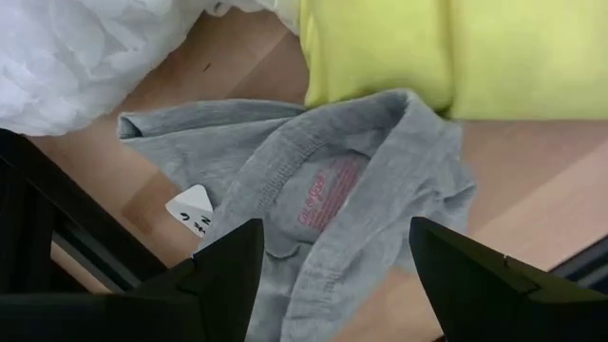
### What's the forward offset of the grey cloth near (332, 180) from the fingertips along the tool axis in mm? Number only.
37

